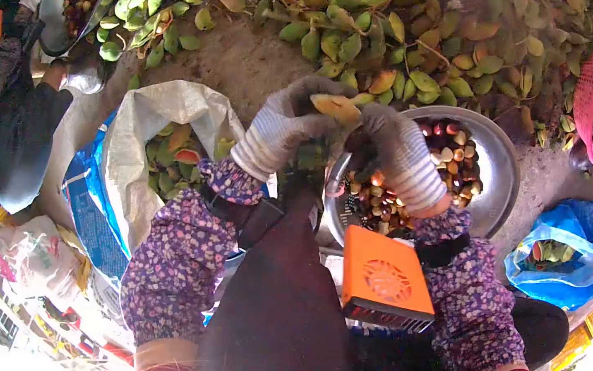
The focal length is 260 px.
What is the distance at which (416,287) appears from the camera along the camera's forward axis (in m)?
0.21

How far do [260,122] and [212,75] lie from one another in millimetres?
246

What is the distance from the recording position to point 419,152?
23.4cm

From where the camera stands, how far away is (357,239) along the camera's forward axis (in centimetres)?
25.0

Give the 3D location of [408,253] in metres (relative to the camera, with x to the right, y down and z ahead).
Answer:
(0.121, 0.075, 0.253)

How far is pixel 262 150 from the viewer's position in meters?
0.26

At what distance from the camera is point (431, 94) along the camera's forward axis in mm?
363

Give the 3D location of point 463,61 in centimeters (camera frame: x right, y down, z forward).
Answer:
(27.3, -21.5, 32.5)

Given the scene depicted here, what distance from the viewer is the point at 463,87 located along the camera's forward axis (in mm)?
353

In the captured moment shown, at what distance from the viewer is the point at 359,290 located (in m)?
0.19

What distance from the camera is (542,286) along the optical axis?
0.43 metres

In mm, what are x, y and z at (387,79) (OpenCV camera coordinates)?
(144, -174, 372)

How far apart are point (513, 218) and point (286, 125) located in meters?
0.66

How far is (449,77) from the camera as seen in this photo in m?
0.35
